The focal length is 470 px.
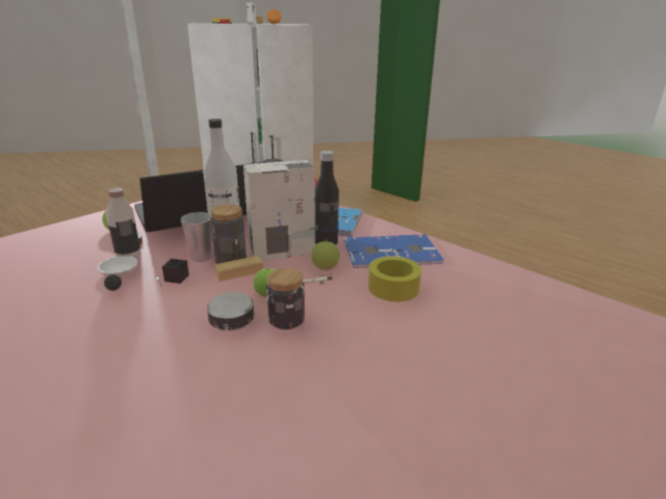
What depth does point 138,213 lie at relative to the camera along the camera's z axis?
4.315 ft

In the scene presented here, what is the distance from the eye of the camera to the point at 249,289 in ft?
3.226

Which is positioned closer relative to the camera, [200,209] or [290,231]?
[290,231]

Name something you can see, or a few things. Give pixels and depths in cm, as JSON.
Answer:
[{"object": "bottle", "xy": [122, 225], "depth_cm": 105.5}, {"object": "box", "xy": [280, 209], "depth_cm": 105.6}, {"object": "jar", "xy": [285, 298], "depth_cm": 82.3}, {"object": "book", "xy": [391, 245], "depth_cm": 115.9}]

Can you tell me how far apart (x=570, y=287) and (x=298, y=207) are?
61.8 cm

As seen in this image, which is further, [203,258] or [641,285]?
[641,285]

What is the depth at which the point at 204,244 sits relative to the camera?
1071 mm

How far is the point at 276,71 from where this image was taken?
7.084 feet

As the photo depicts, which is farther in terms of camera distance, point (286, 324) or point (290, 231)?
point (290, 231)

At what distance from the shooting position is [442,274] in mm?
1050

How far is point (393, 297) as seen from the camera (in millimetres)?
945

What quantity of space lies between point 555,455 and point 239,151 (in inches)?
80.63

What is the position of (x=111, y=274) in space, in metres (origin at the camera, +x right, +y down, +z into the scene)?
(-0.453, 0.052, 0.963)

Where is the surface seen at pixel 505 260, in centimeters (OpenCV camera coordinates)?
(91.3, 5.8, 249.1)

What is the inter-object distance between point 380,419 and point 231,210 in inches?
22.20

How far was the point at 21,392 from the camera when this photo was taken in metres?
0.709

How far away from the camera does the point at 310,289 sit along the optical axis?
987 millimetres

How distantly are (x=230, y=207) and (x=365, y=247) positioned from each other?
336 millimetres
